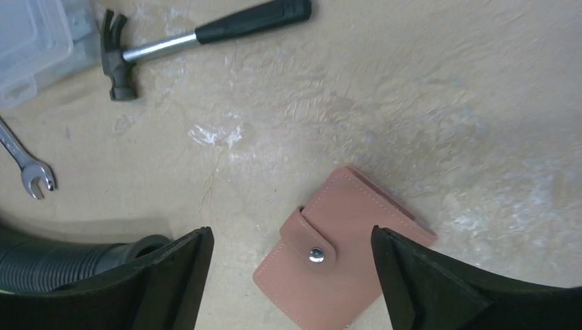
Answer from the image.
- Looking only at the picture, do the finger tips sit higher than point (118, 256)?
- Yes.
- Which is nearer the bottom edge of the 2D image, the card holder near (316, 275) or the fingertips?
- The card holder near (316, 275).
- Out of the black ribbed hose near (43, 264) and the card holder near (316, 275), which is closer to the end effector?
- The card holder.
